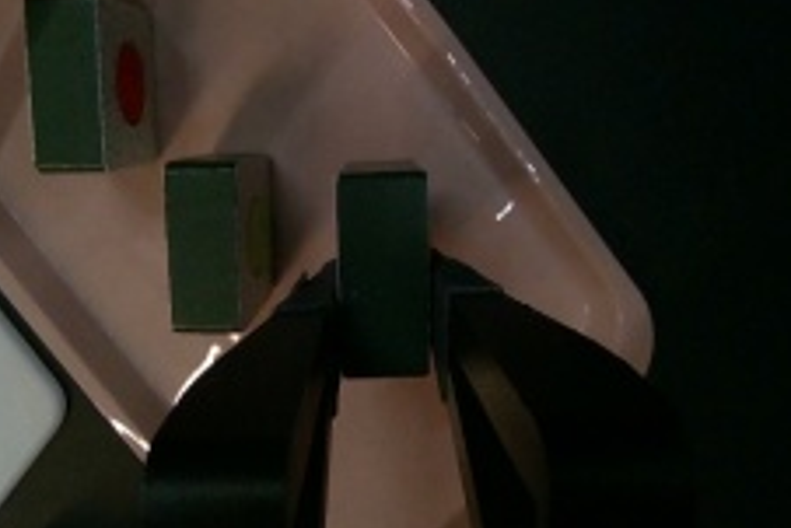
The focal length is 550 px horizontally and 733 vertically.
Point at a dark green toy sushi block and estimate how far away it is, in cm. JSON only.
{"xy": [89, 57], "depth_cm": 14.3}
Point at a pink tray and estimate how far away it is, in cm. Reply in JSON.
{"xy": [285, 29], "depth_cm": 17.0}
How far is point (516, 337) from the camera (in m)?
0.096
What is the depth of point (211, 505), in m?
0.070
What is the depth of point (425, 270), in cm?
12.8
